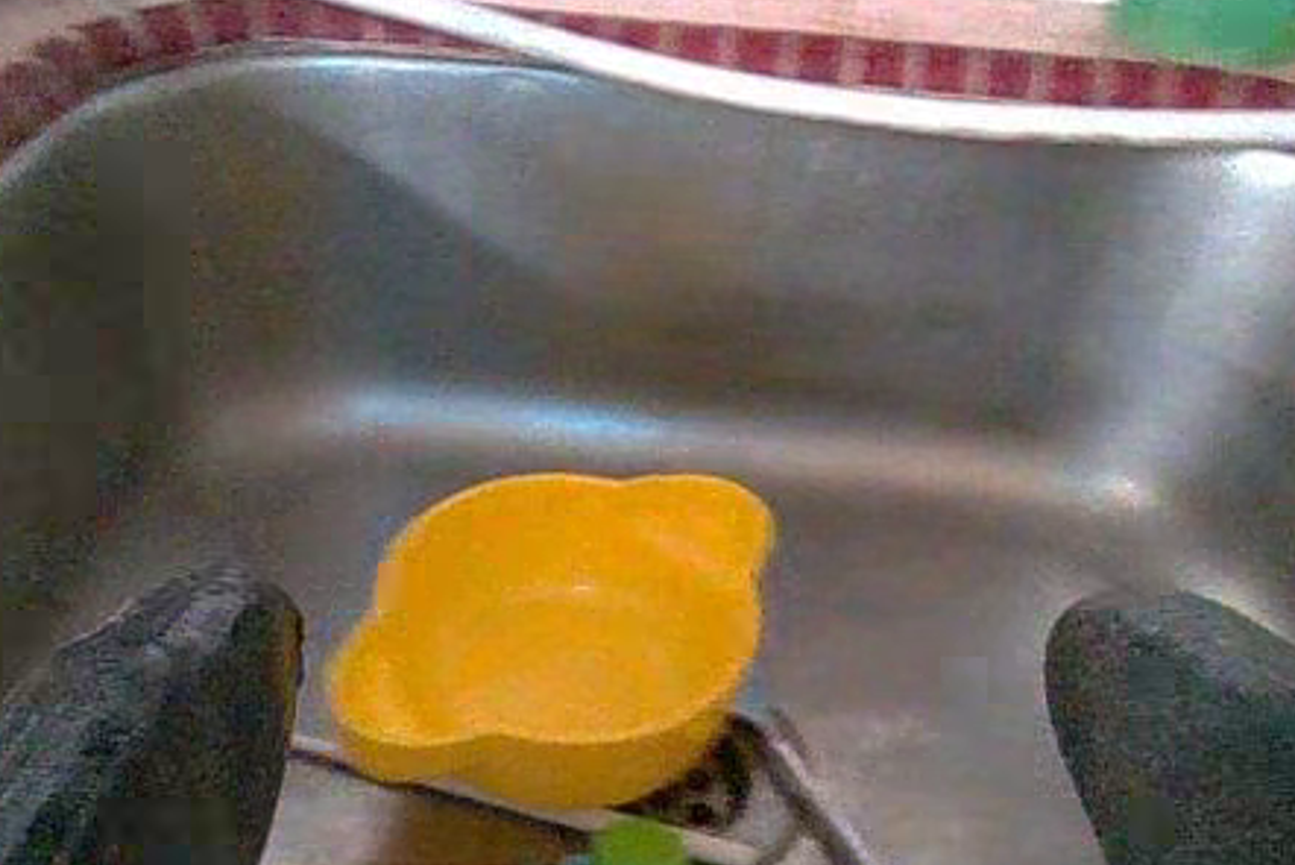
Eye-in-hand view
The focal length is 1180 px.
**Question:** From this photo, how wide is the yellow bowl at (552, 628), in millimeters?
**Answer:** For the yellow bowl at (552, 628), the width is 104 mm.

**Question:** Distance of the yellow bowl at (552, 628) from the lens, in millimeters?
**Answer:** Measured from the camera, the yellow bowl at (552, 628) is 347 mm away.

